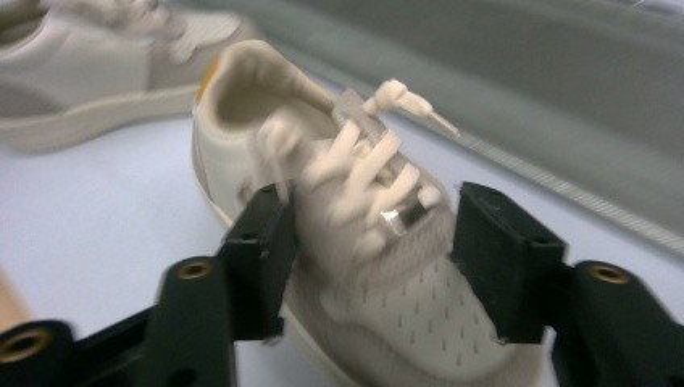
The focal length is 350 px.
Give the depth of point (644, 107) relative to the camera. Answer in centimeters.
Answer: 23
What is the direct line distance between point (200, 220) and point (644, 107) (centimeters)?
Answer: 29
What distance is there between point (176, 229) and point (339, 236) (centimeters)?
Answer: 10
